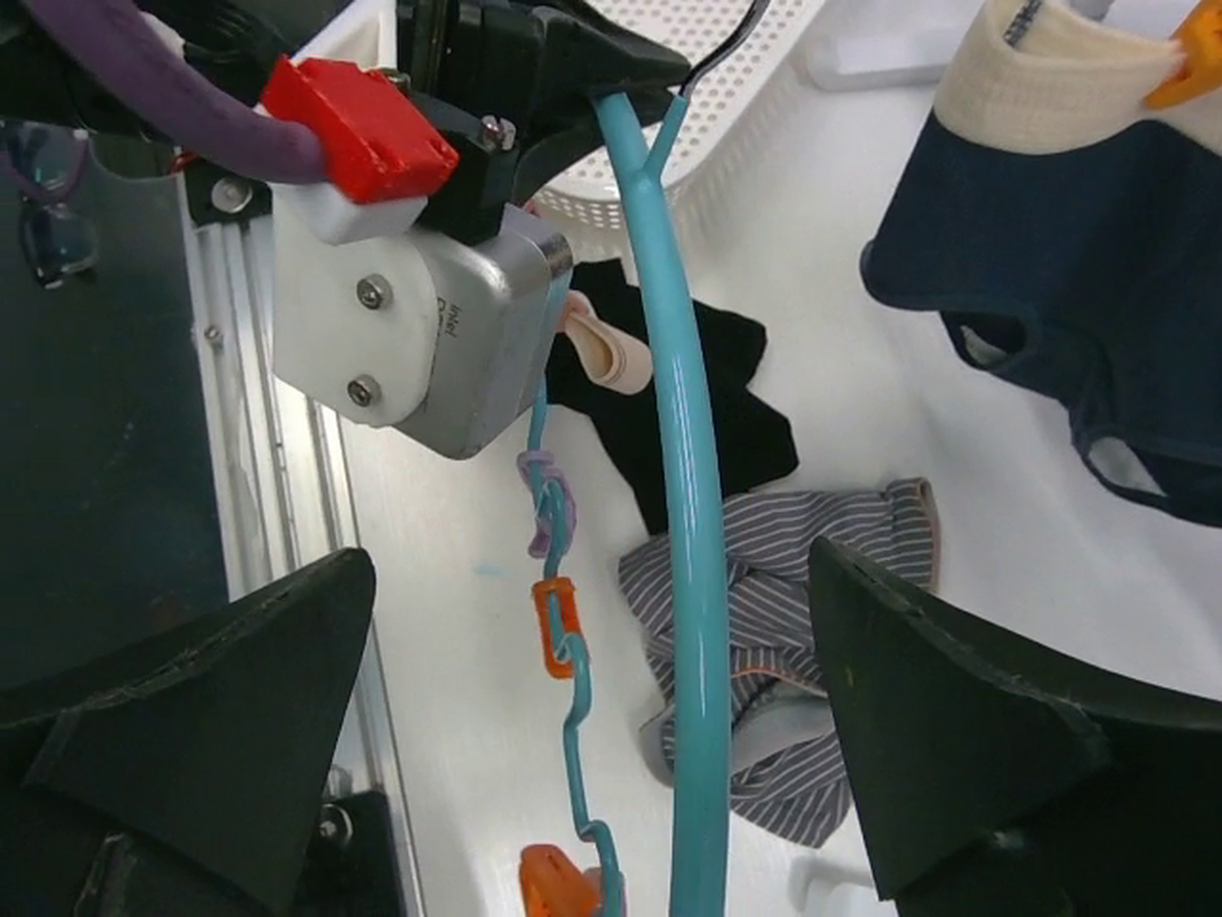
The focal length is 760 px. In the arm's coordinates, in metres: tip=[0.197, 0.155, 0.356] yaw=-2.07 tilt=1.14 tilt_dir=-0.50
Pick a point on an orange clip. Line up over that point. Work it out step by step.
Orange clip: pixel (1177, 86)
Spot straight below the gripper: (613, 637)
Gap right in the picture: about 0.165 m
Gap up in the picture: about 0.136 m
Picture right, in the arm's axes = (cos(yaw), sin(yaw)) = (cos(-2.07), sin(-2.07)) = (-0.479, -0.878)
Picture up, in the arm's axes = (-sin(yaw), cos(yaw)) = (0.878, -0.479)
Move = gap right * picture right + gap up * picture up = 0.165 * (-0.479, -0.878) + 0.136 * (0.878, -0.479) = (0.040, -0.210) m
Target = tip + move = (0.197, 0.155) + (0.040, -0.210) = (0.237, -0.055) m
Length of the move = sqrt(0.040^2 + (-0.210)^2) = 0.214 m
Already lined up (within 0.02 m)? 0.214 >= 0.02, so no
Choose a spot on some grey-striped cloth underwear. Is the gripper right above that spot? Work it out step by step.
Grey-striped cloth underwear: pixel (787, 784)
Spot straight below the gripper: (613, 637)
Gap right in the picture: about 0.098 m
Gap up in the picture: about -0.084 m
Picture right, in the arm's axes = (cos(yaw), sin(yaw)) = (cos(-2.07), sin(-2.07)) = (-0.479, -0.878)
Picture up, in the arm's axes = (-sin(yaw), cos(yaw)) = (0.878, -0.479)
Move = gap right * picture right + gap up * picture up = 0.098 * (-0.479, -0.878) + (-0.084) * (0.878, -0.479) = (-0.121, -0.046) m
Target = tip + move = (0.197, 0.155) + (-0.121, -0.046) = (0.076, 0.109) m
Length of the move = sqrt((-0.121)^2 + (-0.046)^2) = 0.129 m
Lined up (within 0.02 m)? 0.129 >= 0.02, so no
